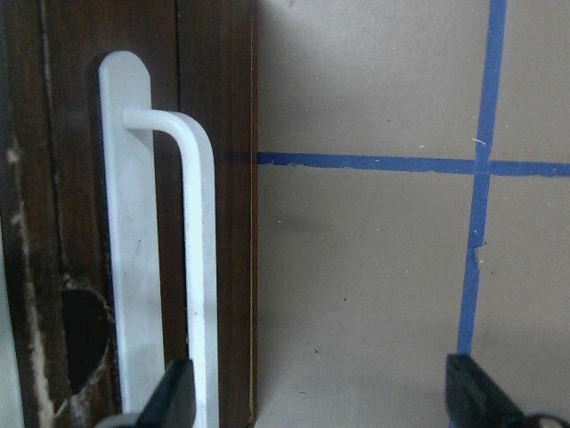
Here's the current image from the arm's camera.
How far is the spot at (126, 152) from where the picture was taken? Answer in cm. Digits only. 15.9
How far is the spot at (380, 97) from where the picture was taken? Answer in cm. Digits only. 28.8
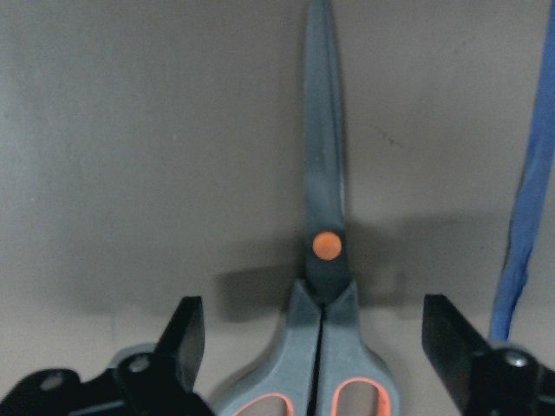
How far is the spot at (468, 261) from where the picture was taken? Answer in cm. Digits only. 15.4
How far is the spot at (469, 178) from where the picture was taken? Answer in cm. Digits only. 14.7
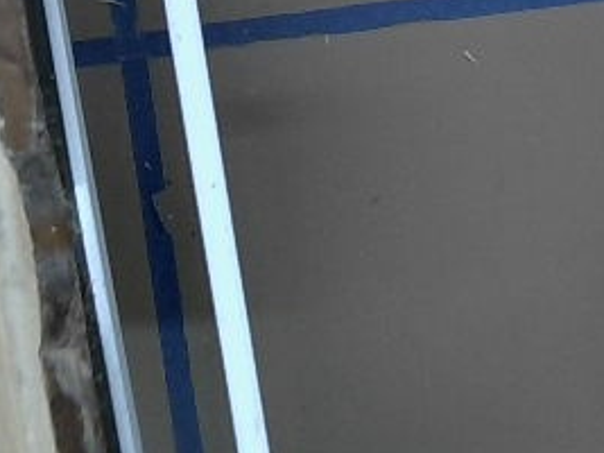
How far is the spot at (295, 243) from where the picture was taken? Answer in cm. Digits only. 39.7
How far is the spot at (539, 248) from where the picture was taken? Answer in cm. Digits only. 40.2
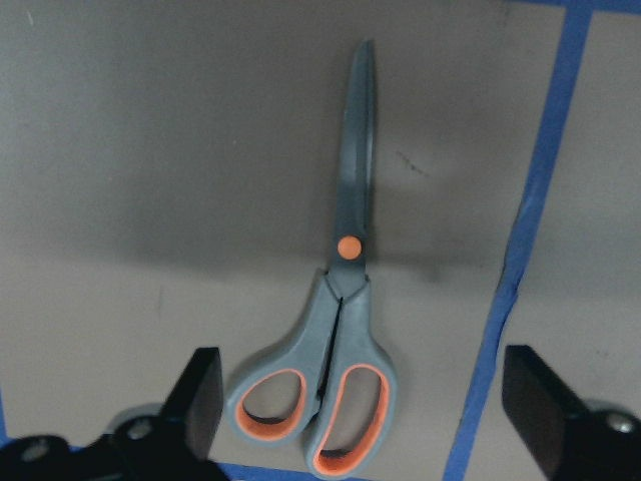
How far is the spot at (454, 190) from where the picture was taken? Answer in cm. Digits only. 19.2
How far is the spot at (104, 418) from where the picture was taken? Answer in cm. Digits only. 22.4
